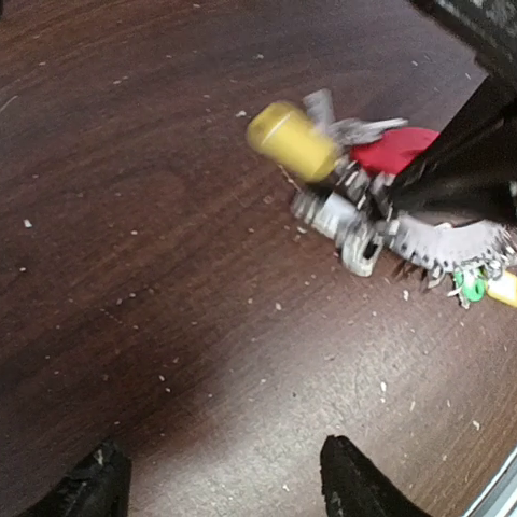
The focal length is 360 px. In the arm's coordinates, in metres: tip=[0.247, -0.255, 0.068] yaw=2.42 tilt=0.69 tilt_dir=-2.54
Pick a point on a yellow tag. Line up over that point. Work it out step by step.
Yellow tag: pixel (505, 290)
Where the gripper would land: (201, 418)
Offset right in the image: about 0.201 m
Offset up in the image: about 0.058 m
Image right, in the arm's axes = (cos(yaw), sin(yaw)) = (cos(2.42), sin(2.42)) = (-0.751, 0.661)
Image up, in the arm's axes = (-sin(yaw), cos(yaw)) = (-0.661, -0.751)
Move = offset right * image right + offset up * image up = 0.201 * (-0.751, 0.661) + 0.058 * (-0.661, -0.751) = (-0.189, 0.089) m
Goal = tip + move = (0.247, -0.255) + (-0.189, 0.089) = (0.058, -0.166) m
Length of the move = sqrt((-0.189)^2 + 0.089^2) = 0.209 m
Lined up before the move (within 0.02 m)? 0.209 >= 0.02, so no
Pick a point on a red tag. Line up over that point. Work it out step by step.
Red tag: pixel (388, 156)
Where the gripper would land: (201, 418)
Offset right in the image: about 0.093 m
Offset up in the image: about 0.124 m
Image right, in the arm's axes = (cos(yaw), sin(yaw)) = (cos(2.42), sin(2.42)) = (-0.751, 0.661)
Image up, in the arm's axes = (-sin(yaw), cos(yaw)) = (-0.661, -0.751)
Move = offset right * image right + offset up * image up = 0.093 * (-0.751, 0.661) + 0.124 * (-0.661, -0.751) = (-0.152, -0.032) m
Goal = tip + move = (0.247, -0.255) + (-0.152, -0.032) = (0.095, -0.287) m
Length of the move = sqrt((-0.152)^2 + (-0.032)^2) = 0.155 m
Lined up before the move (within 0.02 m)? 0.155 >= 0.02, so no
